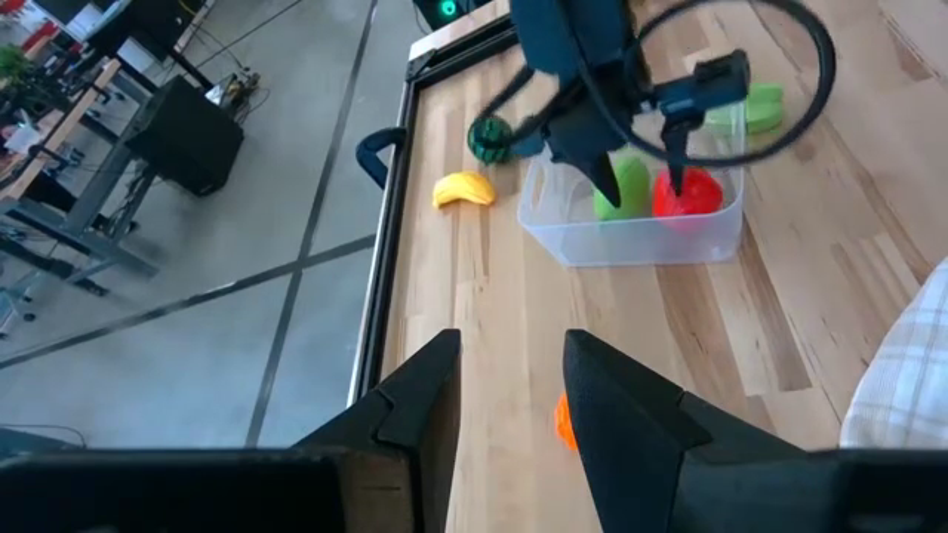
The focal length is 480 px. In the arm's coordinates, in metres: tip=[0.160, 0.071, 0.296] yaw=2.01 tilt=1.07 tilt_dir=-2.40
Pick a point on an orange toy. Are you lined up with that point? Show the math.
Orange toy: pixel (557, 415)
Where the gripper would land if lowered vertically: below the image
Error right in the image: about -0.102 m
Error up in the image: about 0.101 m
Image right, in the arm's axes = (cos(yaw), sin(yaw)) = (cos(2.01), sin(2.01)) = (-0.425, 0.905)
Image up, in the arm's axes = (-sin(yaw), cos(yaw)) = (-0.905, -0.425)
Move = error right * image right + error up * image up = -0.102 * (-0.425, 0.905) + 0.101 * (-0.905, -0.425) = (-0.048, -0.135) m
New position = tip + move = (0.160, 0.071) + (-0.048, -0.135) = (0.112, -0.064) m
Length of the move = sqrt((-0.048)^2 + (-0.135)^2) = 0.143 m
Lined up (within 0.02 m)? 0.143 >= 0.02, so no
